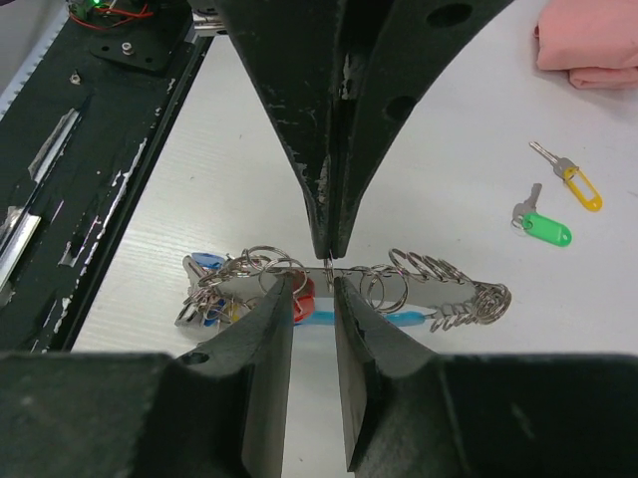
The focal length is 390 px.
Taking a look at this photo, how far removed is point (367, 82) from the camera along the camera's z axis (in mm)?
85

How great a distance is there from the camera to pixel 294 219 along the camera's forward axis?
32.3 cm

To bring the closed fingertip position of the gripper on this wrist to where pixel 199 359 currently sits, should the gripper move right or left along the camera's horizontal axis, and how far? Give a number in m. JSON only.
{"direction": "left", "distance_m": 0.020}

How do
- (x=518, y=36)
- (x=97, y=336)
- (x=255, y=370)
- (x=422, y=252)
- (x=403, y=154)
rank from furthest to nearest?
(x=518, y=36) > (x=403, y=154) > (x=422, y=252) > (x=97, y=336) > (x=255, y=370)

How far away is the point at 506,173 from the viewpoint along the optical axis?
37.0cm

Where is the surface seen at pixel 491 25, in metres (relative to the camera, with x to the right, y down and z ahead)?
(0.200, -0.249, 0.446)

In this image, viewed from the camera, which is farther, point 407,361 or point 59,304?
point 59,304

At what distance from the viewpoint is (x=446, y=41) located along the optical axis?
73 mm

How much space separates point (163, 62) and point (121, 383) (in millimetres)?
386

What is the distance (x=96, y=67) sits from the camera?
1.136ft

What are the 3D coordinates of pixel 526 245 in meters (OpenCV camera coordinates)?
(0.185, 0.005, 0.344)

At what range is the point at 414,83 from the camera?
87 mm

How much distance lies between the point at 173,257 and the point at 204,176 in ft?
0.24

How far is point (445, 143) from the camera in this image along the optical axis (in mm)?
373

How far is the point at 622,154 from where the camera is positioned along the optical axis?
399 mm

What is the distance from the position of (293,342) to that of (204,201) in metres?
0.13

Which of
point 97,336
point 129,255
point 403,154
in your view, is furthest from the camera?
point 403,154

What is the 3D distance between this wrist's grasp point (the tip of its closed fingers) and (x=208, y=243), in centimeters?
17.9

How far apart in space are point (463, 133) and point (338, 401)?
274 millimetres

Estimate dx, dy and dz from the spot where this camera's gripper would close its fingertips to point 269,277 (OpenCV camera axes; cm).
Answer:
(-2.1, 0.1, 3.3)

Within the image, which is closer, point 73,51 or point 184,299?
point 184,299

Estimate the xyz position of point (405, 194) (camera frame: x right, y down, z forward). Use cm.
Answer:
(7.7, -4.1, 34.6)

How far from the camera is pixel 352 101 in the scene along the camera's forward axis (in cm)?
9.4

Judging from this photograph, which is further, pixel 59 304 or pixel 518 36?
pixel 518 36

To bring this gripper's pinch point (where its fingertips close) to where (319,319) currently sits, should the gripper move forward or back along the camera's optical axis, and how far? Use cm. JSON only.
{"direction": "forward", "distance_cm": 13.9}

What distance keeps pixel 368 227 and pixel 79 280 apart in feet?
0.74

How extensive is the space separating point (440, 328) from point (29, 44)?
1.437 ft
